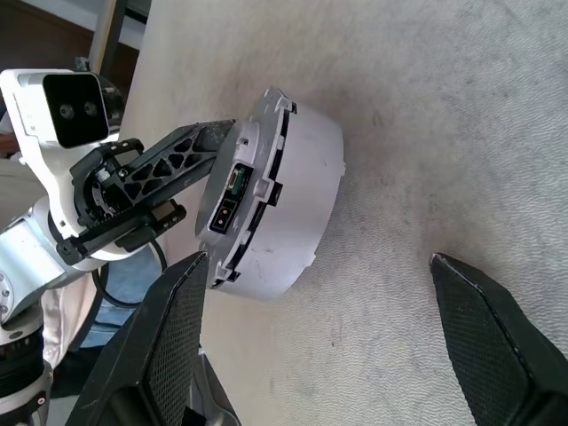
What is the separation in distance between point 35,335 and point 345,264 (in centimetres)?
26.4

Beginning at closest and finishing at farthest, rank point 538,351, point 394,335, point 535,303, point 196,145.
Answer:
point 538,351, point 535,303, point 394,335, point 196,145

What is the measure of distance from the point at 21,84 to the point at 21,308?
14.9cm

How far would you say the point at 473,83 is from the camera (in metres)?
0.103

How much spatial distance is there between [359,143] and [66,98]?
154 mm

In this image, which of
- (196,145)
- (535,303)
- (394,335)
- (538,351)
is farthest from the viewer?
(196,145)

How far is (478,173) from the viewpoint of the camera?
98 mm

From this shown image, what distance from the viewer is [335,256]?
142 millimetres

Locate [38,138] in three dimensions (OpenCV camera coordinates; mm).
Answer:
(-127, -39, 184)

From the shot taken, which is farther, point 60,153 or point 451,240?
point 60,153

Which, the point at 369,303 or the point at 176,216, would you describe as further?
the point at 176,216

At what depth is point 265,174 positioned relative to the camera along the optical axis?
10.6 centimetres

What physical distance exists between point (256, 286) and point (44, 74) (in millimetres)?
156

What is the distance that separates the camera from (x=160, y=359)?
0.066 meters

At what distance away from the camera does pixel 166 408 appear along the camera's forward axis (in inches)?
2.56

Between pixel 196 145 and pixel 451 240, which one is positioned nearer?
pixel 451 240

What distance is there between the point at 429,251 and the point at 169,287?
77mm

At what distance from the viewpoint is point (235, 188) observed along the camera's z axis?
116mm

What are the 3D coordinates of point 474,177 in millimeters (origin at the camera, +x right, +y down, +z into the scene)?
(55, -10, 99)

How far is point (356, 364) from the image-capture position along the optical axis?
0.127 m

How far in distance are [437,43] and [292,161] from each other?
0.063 meters

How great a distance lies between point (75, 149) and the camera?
0.650 feet

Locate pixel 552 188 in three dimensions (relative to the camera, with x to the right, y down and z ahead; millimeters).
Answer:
(67, -6, 85)
